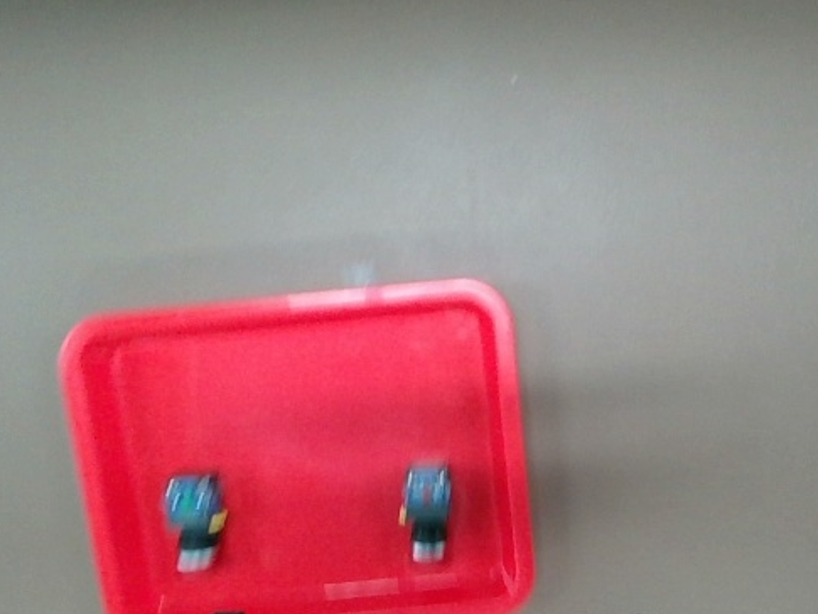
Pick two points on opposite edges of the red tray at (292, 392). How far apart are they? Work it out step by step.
Actual span ≈ 33.1 cm
Edges: (81, 489), (524, 445)
Span in the image = sqrt((524 - 81)^2 + (489 - 445)^2) = 445 px
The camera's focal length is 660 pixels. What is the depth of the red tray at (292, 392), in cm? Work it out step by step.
Distance = focal length * actual span / span in the image = 660 * 33.1 / 445 = 49.1 cm
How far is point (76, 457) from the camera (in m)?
0.508
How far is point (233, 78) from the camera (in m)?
0.474
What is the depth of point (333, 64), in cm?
47.5
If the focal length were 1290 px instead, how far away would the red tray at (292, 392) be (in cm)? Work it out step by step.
Distance = focal length * actual span / span in the image = 1290 * 33.1 / 445 = 96.0 cm
